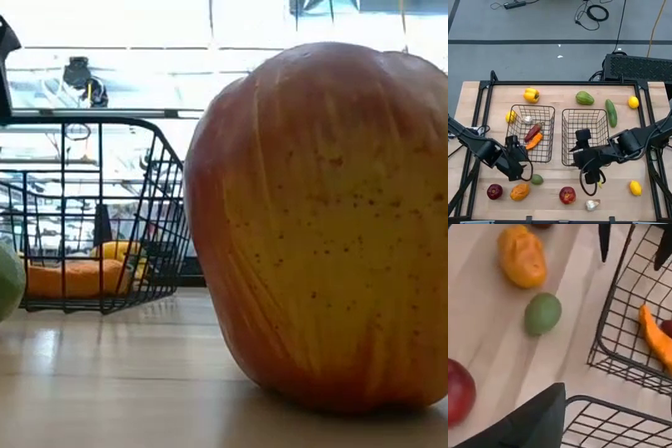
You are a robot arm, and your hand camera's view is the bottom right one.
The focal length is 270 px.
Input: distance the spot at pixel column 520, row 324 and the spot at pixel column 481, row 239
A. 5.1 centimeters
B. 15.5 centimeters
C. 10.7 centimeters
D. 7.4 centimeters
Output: B
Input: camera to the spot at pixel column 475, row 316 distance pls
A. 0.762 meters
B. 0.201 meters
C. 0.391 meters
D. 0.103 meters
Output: C
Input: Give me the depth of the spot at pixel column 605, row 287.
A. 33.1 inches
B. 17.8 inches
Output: B
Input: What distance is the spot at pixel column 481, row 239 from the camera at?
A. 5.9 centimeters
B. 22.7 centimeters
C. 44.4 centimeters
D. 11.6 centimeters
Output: C
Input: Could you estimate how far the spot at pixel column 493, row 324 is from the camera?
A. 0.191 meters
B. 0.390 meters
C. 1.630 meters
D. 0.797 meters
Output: B
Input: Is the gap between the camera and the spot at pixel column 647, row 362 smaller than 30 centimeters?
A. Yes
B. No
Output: B
